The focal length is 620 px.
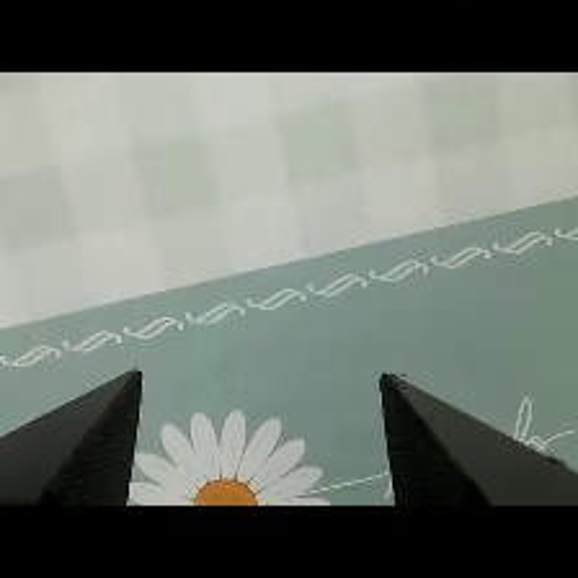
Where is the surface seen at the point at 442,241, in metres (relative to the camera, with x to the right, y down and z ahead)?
(0.096, -0.032, 0.342)

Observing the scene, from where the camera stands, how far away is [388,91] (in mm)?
326

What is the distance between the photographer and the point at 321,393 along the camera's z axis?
353 mm

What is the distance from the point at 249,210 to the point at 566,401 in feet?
0.702

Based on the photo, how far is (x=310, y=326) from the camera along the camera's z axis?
1.137ft

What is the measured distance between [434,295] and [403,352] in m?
0.036

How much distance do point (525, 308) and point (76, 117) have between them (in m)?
0.266

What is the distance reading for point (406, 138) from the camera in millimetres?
331

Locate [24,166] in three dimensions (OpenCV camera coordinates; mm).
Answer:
(-129, -70, 326)

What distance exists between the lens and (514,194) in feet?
1.110

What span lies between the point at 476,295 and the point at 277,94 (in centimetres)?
15.5

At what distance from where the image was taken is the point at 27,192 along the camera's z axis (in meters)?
0.328

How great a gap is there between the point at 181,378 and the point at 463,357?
0.160 m

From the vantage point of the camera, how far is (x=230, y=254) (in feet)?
1.109

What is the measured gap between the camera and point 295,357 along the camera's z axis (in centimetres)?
34.9

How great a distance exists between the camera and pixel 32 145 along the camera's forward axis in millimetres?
324

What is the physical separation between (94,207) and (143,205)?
2.6cm

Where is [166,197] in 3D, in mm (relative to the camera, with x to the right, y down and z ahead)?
(-55, -55, 332)
